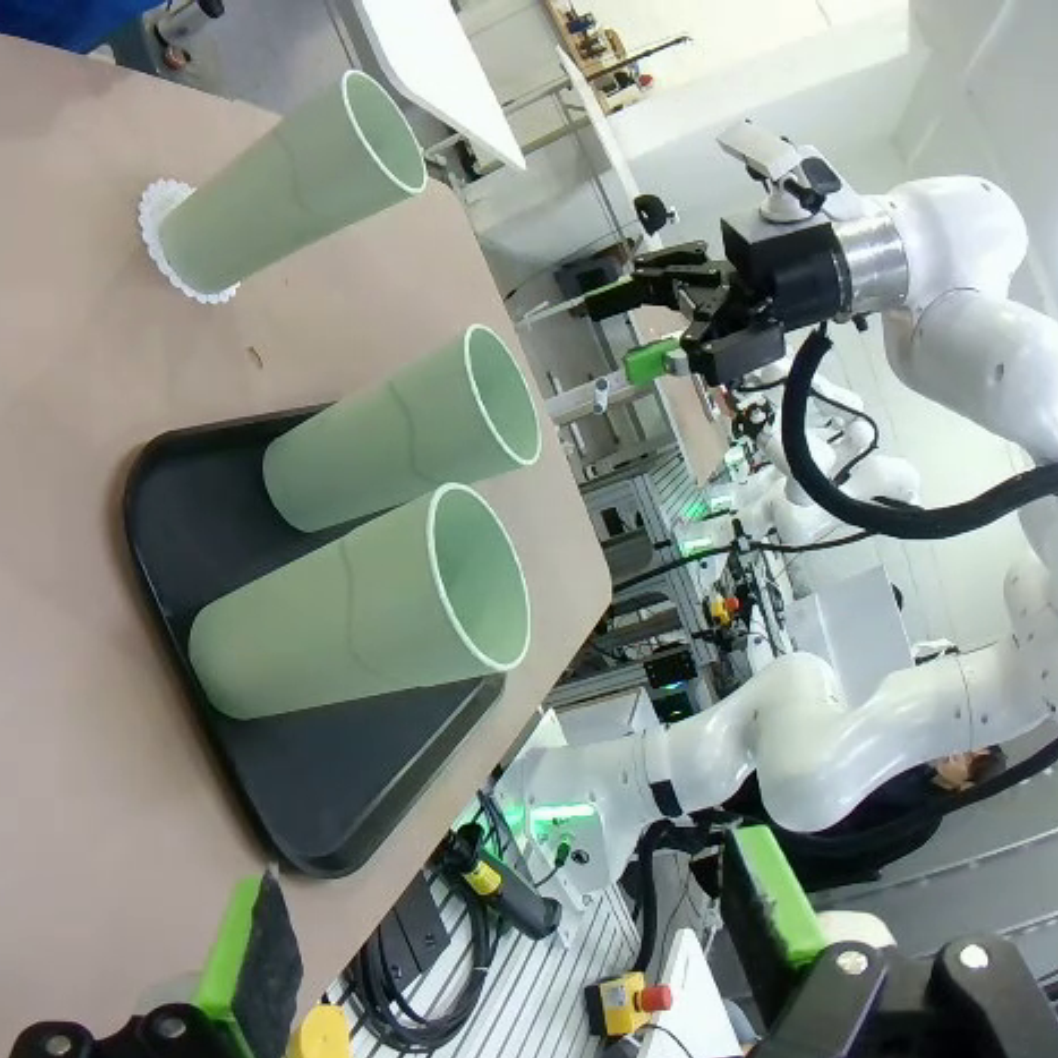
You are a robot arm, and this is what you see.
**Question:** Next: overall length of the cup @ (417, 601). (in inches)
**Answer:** 6.6 inches

